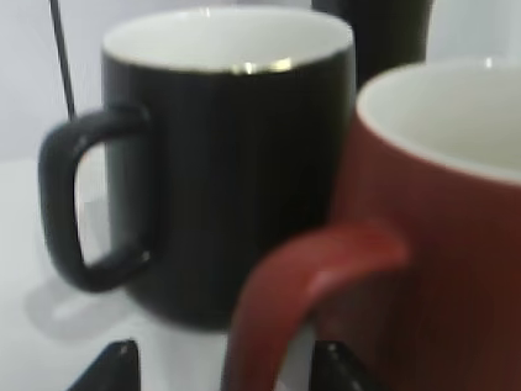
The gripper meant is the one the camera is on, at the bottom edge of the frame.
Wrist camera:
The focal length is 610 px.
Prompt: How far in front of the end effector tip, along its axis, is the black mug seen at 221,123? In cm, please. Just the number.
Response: 6.5

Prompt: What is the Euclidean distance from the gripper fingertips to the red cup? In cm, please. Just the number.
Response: 5.0

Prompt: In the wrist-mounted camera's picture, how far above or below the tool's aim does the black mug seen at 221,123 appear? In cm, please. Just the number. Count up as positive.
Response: 3.8

